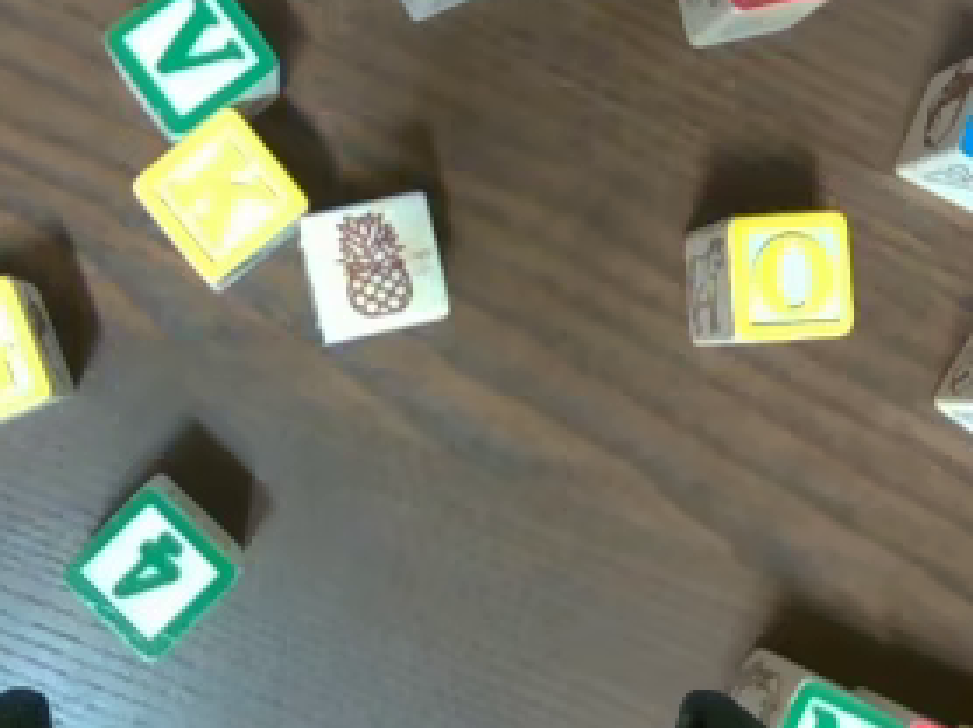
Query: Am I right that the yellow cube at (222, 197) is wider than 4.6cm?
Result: No.
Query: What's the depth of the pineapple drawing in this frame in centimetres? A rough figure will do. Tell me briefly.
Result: 26cm.
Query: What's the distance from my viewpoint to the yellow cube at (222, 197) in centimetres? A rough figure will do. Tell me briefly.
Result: The camera is 26cm from the yellow cube at (222, 197).
